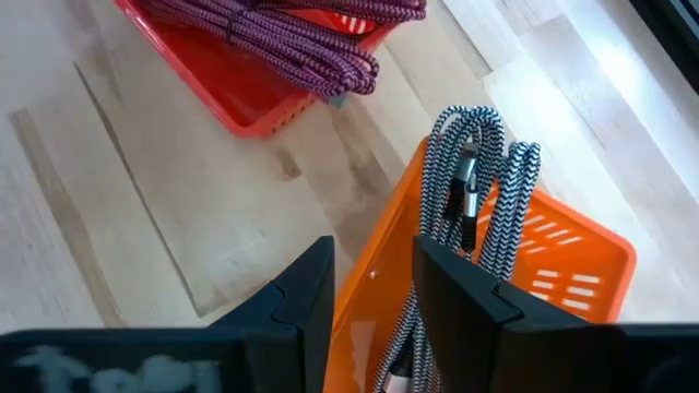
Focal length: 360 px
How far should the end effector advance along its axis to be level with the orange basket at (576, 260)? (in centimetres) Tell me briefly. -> 6 cm or so.
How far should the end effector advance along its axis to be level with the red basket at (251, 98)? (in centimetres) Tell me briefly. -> 12 cm or so.
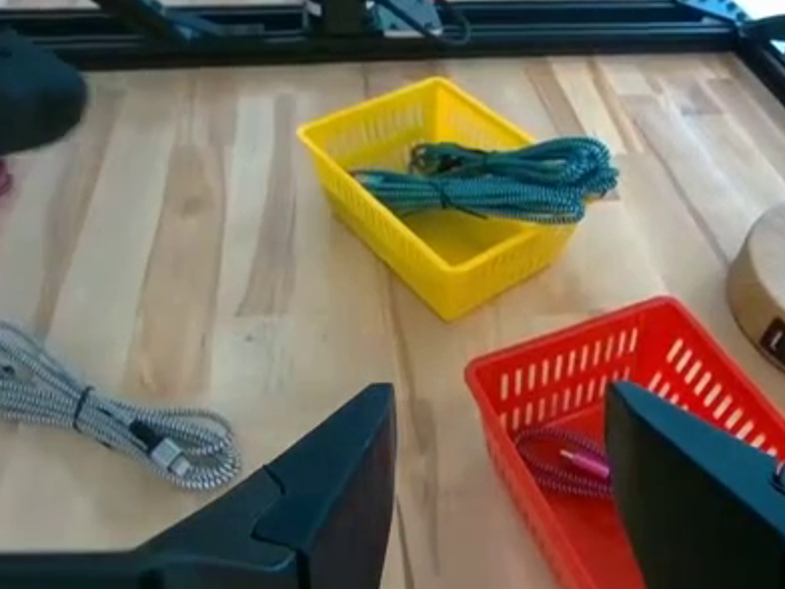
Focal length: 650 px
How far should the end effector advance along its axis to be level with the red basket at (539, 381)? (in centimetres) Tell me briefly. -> 17 cm or so.
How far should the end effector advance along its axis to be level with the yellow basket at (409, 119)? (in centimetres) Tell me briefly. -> 36 cm or so.
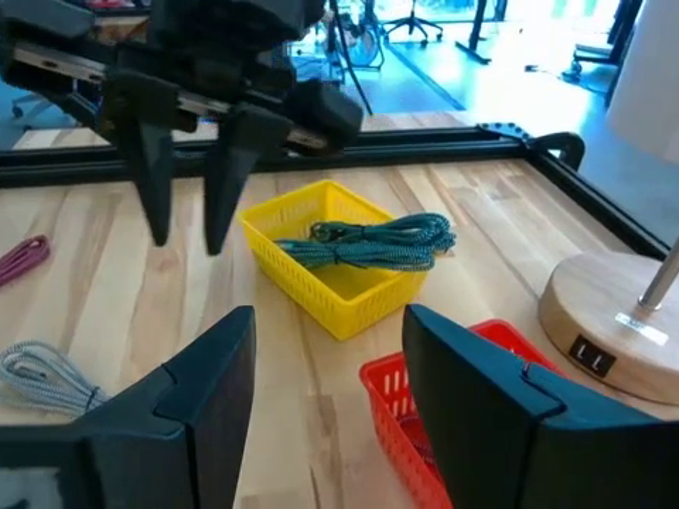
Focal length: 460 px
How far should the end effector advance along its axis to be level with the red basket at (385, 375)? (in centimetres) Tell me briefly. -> 14 cm or so.
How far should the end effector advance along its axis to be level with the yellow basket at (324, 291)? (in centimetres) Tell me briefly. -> 21 cm or so.
